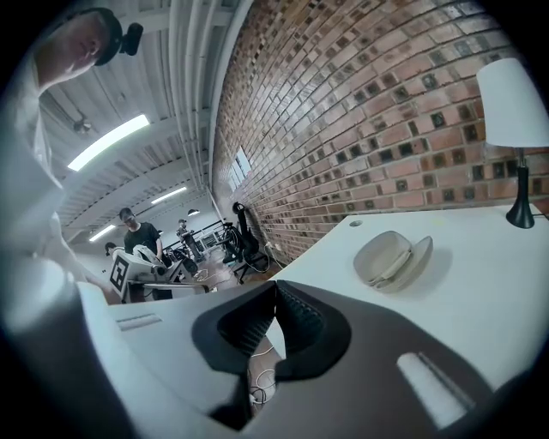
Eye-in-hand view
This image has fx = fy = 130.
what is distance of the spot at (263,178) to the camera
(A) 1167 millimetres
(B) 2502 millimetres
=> (A) 1167 millimetres
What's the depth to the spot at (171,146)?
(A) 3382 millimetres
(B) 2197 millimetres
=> (B) 2197 millimetres
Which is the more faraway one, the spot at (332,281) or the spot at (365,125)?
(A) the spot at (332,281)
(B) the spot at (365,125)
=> (B) the spot at (365,125)
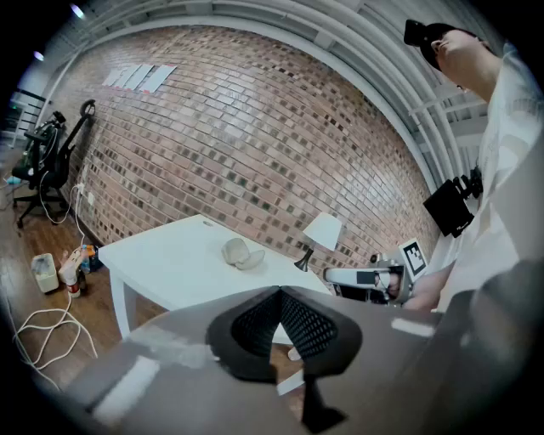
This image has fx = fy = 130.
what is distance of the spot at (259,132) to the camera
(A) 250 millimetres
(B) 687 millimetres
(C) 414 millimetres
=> (B) 687 millimetres
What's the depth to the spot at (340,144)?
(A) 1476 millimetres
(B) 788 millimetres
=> (B) 788 millimetres
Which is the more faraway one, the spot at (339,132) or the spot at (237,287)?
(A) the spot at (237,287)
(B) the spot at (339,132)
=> (B) the spot at (339,132)
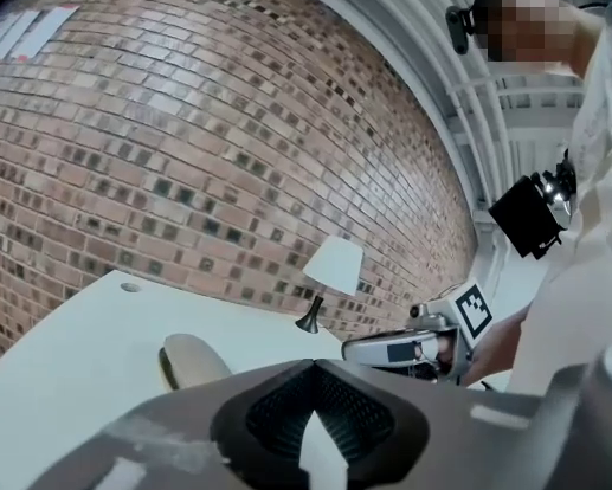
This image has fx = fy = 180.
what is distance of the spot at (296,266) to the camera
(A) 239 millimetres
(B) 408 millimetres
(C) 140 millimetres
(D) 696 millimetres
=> (D) 696 millimetres
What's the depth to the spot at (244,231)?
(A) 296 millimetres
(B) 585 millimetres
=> (B) 585 millimetres
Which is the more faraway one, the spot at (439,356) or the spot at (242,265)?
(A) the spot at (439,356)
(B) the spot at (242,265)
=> (B) the spot at (242,265)
